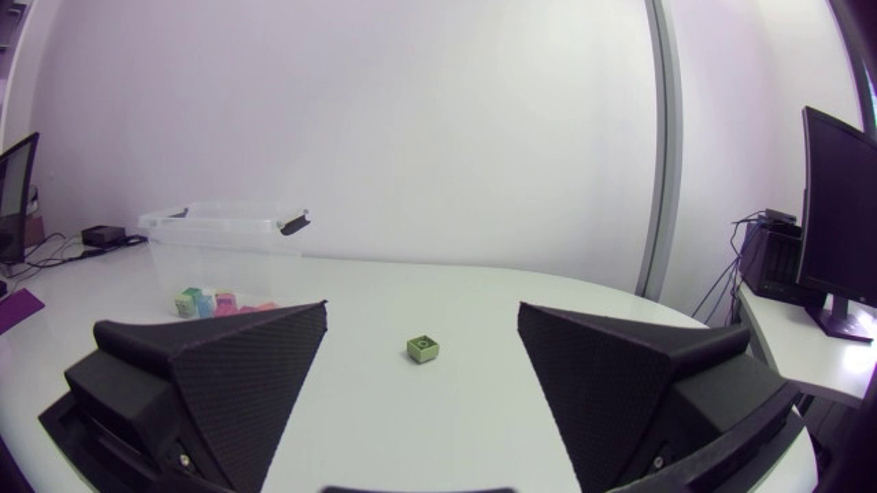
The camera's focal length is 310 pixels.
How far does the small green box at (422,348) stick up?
0.024 metres
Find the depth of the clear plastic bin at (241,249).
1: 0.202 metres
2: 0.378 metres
2
